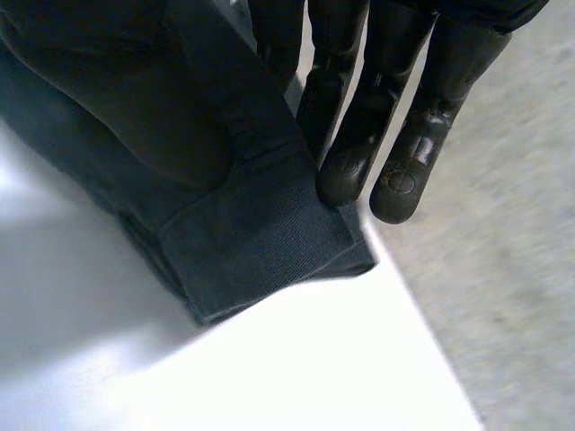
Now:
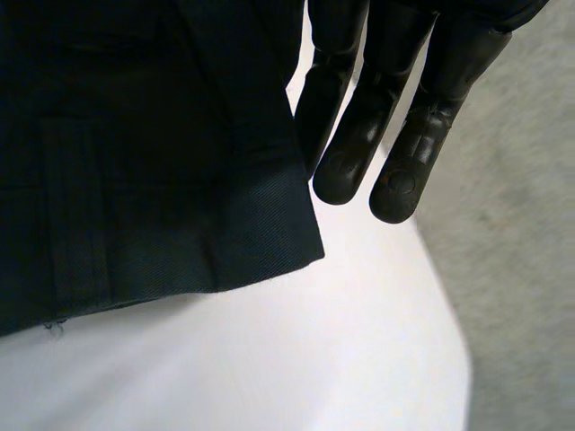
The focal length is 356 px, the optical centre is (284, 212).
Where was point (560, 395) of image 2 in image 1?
out of view
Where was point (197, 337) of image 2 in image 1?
out of view
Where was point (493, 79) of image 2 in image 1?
[488, 182]
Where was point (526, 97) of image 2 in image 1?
[522, 199]
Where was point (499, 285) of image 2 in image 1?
[528, 395]
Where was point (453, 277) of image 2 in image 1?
[476, 386]
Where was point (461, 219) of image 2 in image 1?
[475, 321]
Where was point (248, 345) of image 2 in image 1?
out of view
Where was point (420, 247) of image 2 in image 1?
[437, 353]
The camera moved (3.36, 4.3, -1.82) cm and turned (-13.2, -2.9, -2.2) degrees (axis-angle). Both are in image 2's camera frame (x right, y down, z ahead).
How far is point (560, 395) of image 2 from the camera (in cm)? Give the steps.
Match in image 1: out of view, so can't triangulate
Depth ≈ 57.3 cm
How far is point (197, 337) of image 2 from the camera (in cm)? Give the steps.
Match in image 1: out of view, so can't triangulate
Depth ≈ 20.0 cm
